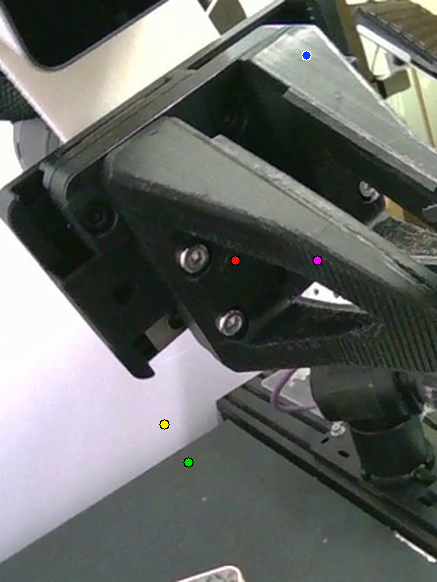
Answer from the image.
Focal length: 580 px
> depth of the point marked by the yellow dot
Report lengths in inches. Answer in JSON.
{"estimate_in": 29.5}
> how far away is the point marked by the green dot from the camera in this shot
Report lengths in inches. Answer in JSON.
{"estimate_in": 26.5}
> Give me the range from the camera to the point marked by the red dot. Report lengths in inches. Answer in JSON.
{"estimate_in": 5.4}
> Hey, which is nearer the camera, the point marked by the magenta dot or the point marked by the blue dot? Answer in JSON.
{"estimate": "point marked by the magenta dot"}
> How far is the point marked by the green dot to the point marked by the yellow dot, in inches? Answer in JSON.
{"estimate_in": 3.5}
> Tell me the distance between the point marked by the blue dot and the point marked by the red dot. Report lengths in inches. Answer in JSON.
{"estimate_in": 1.9}
